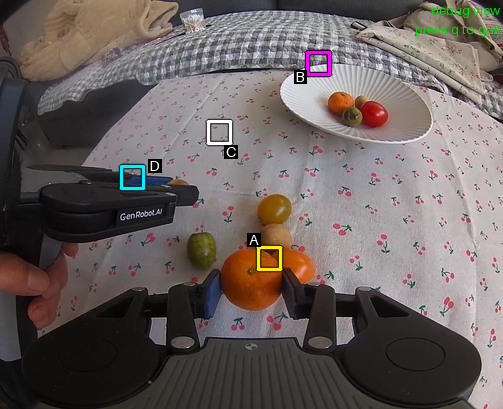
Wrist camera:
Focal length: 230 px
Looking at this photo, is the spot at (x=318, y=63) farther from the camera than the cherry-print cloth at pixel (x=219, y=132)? Yes
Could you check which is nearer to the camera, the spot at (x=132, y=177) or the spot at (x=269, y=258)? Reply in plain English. Looks like the spot at (x=269, y=258).
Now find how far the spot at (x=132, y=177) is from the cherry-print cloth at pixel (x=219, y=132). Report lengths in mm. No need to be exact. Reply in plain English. Looks like 165 millimeters.
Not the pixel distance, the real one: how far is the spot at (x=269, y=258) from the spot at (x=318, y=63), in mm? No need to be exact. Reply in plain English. Best guess: 410 millimeters.
